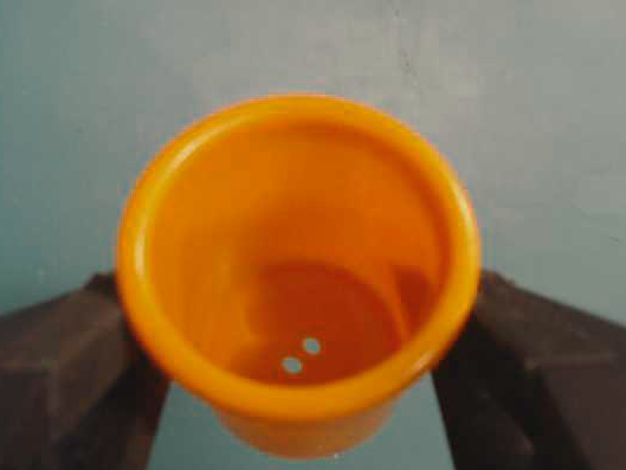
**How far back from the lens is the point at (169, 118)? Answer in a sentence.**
The camera is 0.285 m from the point at (169, 118).

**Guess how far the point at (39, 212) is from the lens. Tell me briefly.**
0.257 m or so.

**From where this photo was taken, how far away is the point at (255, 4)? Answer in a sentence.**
The camera is 0.328 m from the point at (255, 4).

